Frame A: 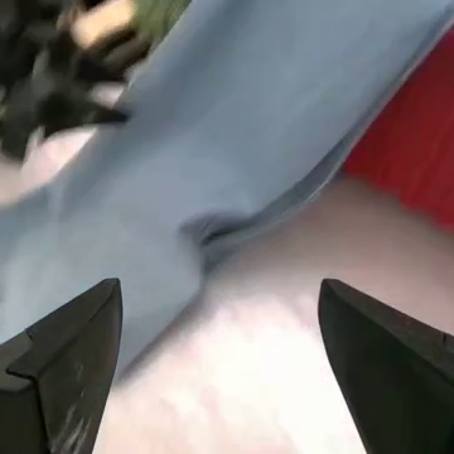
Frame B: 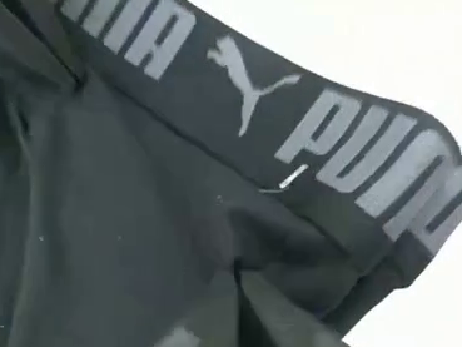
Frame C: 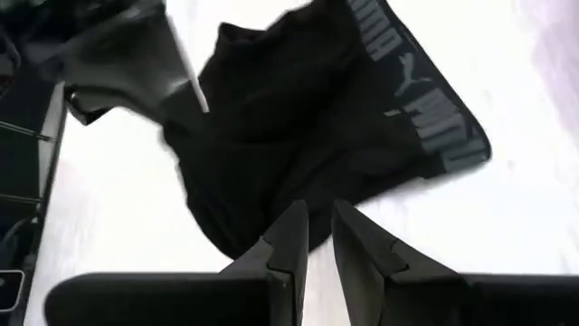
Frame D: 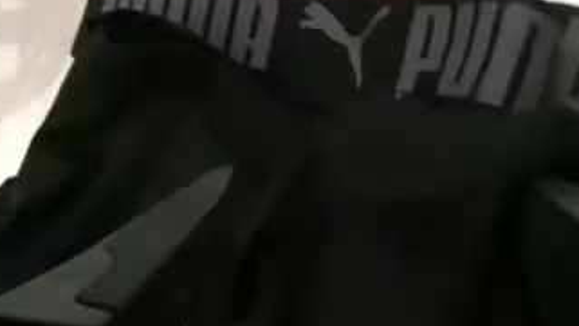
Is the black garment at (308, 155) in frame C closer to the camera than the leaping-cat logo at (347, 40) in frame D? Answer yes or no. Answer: No
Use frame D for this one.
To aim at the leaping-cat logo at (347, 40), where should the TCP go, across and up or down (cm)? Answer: left by 0.2 / up by 0.7
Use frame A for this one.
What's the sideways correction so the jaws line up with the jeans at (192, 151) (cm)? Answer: left by 0.2
